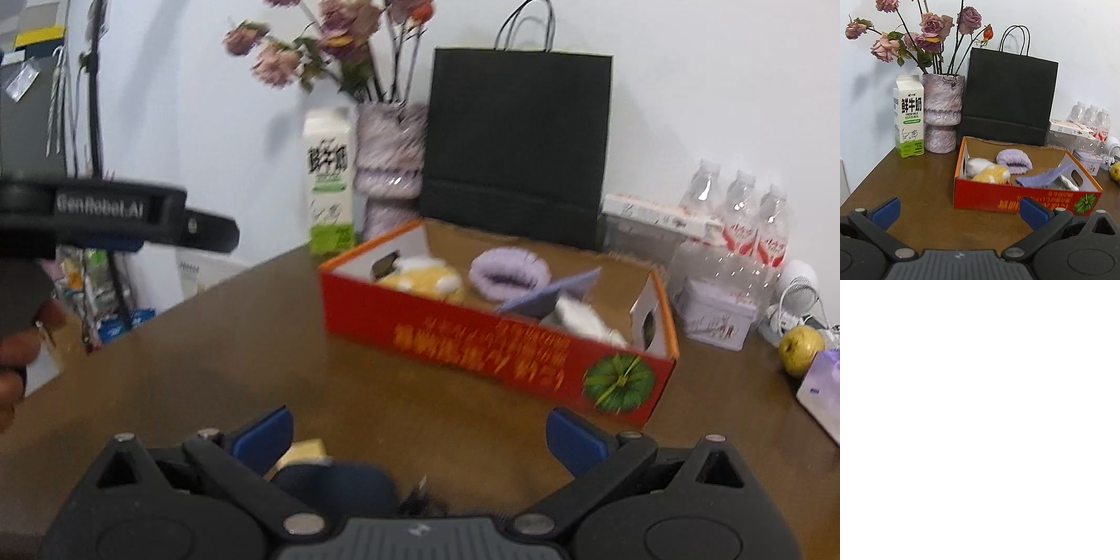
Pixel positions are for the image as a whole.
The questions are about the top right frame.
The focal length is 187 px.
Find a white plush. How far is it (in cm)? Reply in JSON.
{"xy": [976, 165], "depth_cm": 43.7}
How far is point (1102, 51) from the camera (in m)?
0.47
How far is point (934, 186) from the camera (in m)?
0.42
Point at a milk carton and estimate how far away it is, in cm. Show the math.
Pixel: (909, 116)
Opposite edges: (894, 116), (923, 116)
Span in the image = 923 − 894 = 29 px
Actual span ≈ 8.3 cm
Distance = focal length × actual span ÷ span in the image = 187 × 8.3 ÷ 29 = 53.5 cm
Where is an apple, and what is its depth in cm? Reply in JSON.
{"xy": [1118, 171], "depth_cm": 47.4}
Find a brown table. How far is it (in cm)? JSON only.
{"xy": [916, 186], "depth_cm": 41.6}
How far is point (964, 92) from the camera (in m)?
0.54
